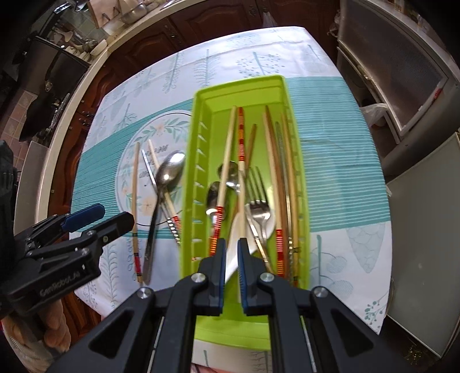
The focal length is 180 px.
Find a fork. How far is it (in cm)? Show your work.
Pixel: (259, 207)
Edge pixels: (249, 209), (268, 204)
Apparent size = √((268 - 249)² + (209 - 204)²) = 20 px
Real size ≈ 2.1 cm
Distance = focal length · real size / apparent size = 180 · 2.1 / 20 = 18.9 cm
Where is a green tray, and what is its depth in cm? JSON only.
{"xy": [233, 329], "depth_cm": 15.3}
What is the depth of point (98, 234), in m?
0.116
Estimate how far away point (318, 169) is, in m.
0.183
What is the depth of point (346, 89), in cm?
19.0
